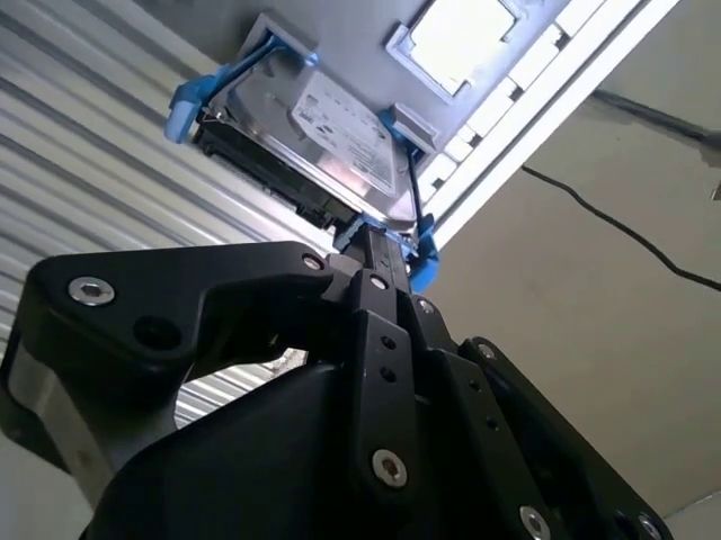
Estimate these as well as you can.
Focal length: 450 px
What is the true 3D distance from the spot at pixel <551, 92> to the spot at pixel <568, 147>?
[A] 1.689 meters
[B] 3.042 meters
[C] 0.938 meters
C
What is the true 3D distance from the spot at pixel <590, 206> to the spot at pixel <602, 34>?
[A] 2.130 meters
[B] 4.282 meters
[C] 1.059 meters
C
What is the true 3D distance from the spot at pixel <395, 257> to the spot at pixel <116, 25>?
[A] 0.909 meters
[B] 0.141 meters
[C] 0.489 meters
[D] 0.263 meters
D
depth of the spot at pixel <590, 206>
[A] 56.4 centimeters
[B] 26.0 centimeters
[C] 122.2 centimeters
C
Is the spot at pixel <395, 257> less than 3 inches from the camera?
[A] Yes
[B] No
B
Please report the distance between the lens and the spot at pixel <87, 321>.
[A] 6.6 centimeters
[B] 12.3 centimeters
A
